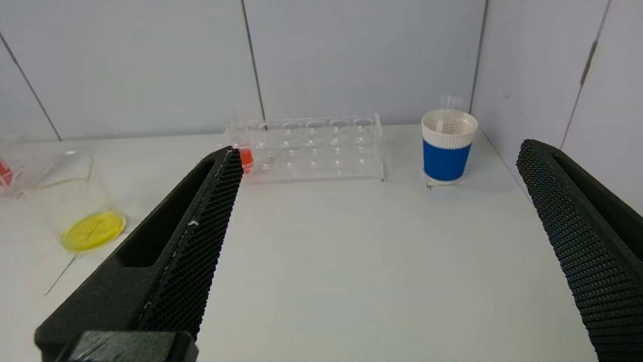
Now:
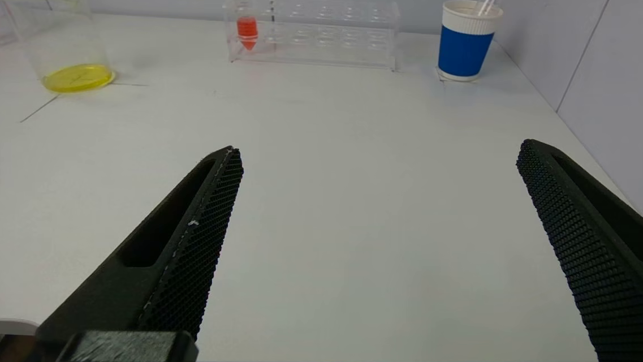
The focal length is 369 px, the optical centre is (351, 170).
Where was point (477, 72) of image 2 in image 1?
[460, 175]
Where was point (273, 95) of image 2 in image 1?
[274, 228]
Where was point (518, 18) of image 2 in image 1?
[494, 110]
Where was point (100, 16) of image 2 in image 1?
[104, 143]
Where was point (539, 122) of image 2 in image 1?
[523, 229]
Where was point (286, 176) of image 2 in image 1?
[293, 335]
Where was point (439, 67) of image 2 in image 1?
[425, 171]
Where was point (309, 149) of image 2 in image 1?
[311, 296]
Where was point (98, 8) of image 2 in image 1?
[102, 134]
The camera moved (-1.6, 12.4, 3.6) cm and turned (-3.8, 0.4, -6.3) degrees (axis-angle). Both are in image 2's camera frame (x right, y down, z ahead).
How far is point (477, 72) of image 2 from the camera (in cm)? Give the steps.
Match in image 1: (460, 175)
Lens distortion: small
Corrected for the turn = (460, 175) rotated by (3.8, -0.4, 6.3) degrees = (457, 162)
Shift in y = 162 − 72 = 90 px
Pixels from centre = 162 − 170 = -8 px
Depth = (focal length × move down − pixels from centre × move ahead) ÷ shift = (369 × 12.4 − (-8) × 3.6) ÷ 90 = (4575.6 − (-28.8)) ÷ 90 = 4604.4 ÷ 90 = 51.2 cm
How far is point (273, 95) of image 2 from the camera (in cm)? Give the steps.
Match in image 1: (274, 228)
Lens distortion: small
Corrected for the turn = (274, 228) rotated by (3.8, -0.4, 6.3) degrees = (267, 194)
Shift in y = 194 − 95 = 99 px
Pixels from centre = 194 − 170 = 24 px
Depth = (focal length × move down − pixels from centre × move ahead) ÷ shift = (369 × 12.4 − 24 × 3.6) ÷ 99 = (4575.6 − 86.4) ÷ 99 = 4489.2 ÷ 99 = 45.3 cm
